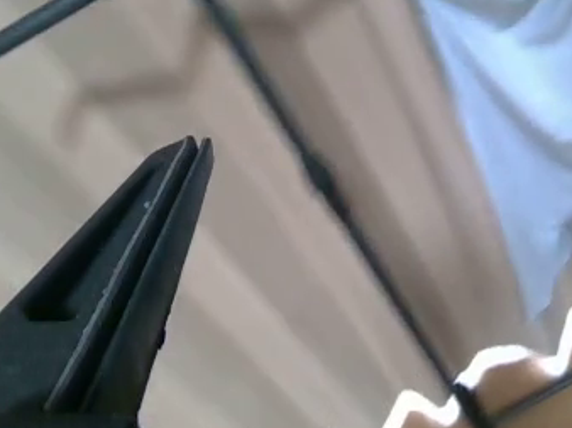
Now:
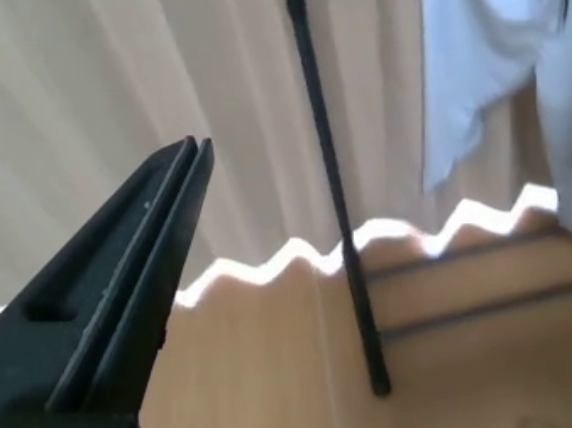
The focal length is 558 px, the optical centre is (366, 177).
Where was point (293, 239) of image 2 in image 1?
[403, 392]
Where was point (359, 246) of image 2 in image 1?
[473, 384]
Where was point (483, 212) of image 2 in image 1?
out of view
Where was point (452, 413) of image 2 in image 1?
out of view
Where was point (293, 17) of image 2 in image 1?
[343, 220]
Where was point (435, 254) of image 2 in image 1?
[561, 373]
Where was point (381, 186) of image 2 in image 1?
[479, 318]
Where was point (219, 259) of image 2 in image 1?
out of view
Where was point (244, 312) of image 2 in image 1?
out of view
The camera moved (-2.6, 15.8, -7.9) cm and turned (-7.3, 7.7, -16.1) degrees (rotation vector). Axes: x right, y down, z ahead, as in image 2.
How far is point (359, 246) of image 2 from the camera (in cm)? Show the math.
Same point in image 1: (473, 384)
Lens distortion: small
Corrected for the turn = (473, 384) rotated by (7.3, -7.7, 16.1) degrees = (346, 316)
Shift in y = 316 - 246 = 70 px
Pixels from centre = 316 - 177 = 139 px
Depth = (focal length · move down - pixels from centre · move ahead) / shift = (558 · 15.8 - 139 · (-7.9)) / 70 = (8816.4 - (-1098.1)) / 70 = 9914.5 / 70 = 141.6 cm
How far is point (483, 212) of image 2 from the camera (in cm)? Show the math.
Same point in image 1: out of view, so can't triangulate
Depth ≈ 136.7 cm
